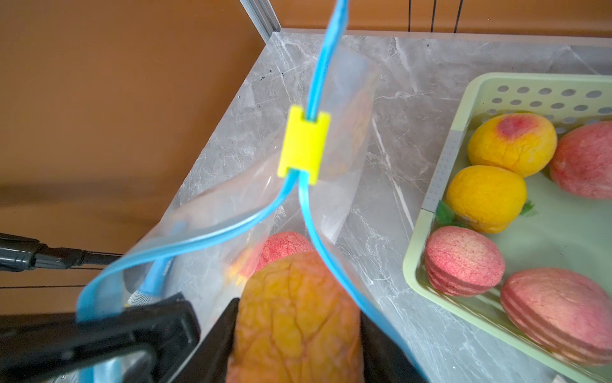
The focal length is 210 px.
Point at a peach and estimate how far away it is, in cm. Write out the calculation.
Pixel: (298, 298)
Edge pixels: (237, 316), (360, 316)
Span in pixels = 360 - 237 = 123 px
True span ≈ 4.5 cm
Distance = focal length * true span / span in pixels = 210 * 4.5 / 123 = 7.7 cm
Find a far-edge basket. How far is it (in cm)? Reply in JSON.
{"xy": [430, 205], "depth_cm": 19.3}
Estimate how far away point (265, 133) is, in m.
0.426
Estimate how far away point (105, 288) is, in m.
0.068
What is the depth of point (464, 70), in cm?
30.4
